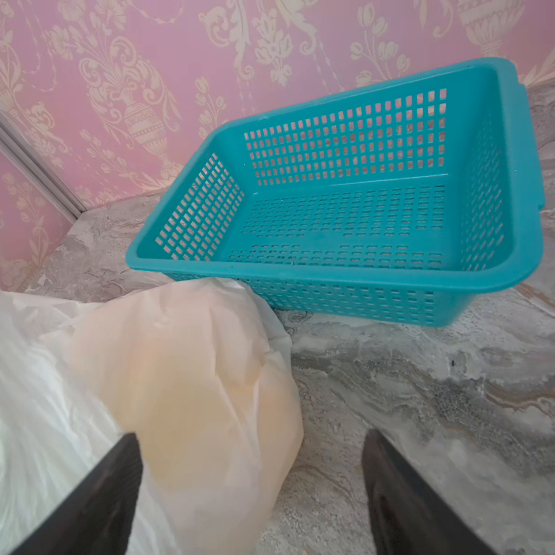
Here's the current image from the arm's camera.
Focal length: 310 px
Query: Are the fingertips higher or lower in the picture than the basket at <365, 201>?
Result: In the picture, the fingertips appear lower than the basket at <365, 201>.
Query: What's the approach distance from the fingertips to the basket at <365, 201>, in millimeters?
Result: The gripper's remaining advance to be level with the basket at <365, 201> is 344 mm.
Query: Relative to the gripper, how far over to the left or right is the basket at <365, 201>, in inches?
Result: The lateral shift required before the jaws line up with the basket at <365, 201> is 6.0 in right.
